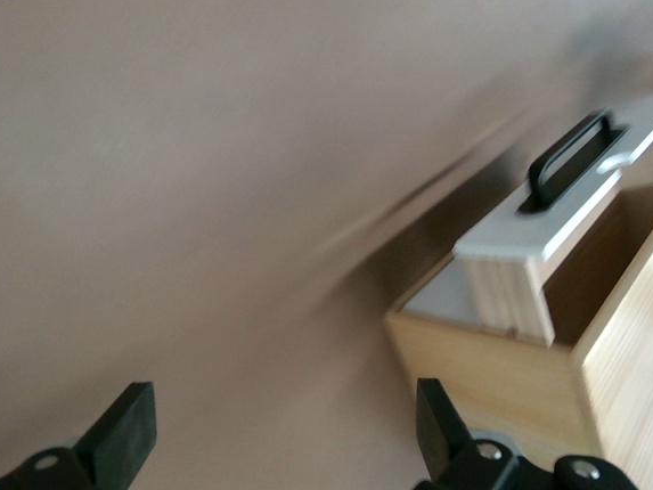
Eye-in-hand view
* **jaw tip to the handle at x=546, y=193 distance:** 315mm
